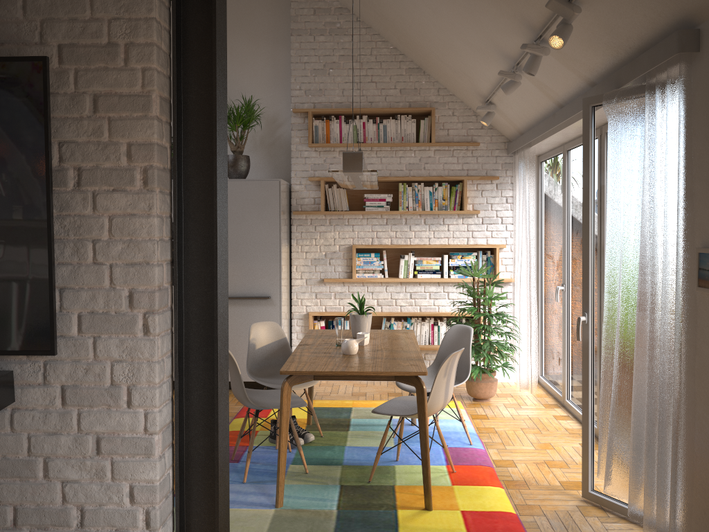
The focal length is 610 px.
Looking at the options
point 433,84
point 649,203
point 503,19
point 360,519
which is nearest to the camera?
point 649,203

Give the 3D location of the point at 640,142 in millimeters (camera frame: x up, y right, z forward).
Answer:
(490, 1435, 3081)

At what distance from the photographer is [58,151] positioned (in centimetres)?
180

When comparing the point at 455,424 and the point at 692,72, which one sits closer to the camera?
the point at 692,72

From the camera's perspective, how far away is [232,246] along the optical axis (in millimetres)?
5755

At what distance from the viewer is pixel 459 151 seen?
6.15 metres

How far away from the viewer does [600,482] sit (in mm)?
3375

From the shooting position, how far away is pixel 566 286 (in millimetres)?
5192

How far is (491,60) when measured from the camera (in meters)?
4.63

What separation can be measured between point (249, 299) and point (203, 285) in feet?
12.7

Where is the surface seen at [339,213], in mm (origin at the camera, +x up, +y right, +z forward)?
(262, -149, 6134)

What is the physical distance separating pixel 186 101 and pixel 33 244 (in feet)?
2.04

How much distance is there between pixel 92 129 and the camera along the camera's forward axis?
1791 millimetres

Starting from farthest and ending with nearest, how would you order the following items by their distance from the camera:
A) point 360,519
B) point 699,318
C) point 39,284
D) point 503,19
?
1. point 503,19
2. point 360,519
3. point 699,318
4. point 39,284

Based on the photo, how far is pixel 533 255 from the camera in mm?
5473

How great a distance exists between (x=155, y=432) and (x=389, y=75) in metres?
5.00

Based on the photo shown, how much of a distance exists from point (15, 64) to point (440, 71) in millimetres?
4583

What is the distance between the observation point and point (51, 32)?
179 centimetres

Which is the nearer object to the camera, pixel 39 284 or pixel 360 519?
pixel 39 284

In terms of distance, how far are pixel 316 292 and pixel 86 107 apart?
456 centimetres

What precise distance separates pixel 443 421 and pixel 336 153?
9.28ft

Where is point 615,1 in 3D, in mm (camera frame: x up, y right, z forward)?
(1117, 1219, 2870)

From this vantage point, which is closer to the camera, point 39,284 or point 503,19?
point 39,284
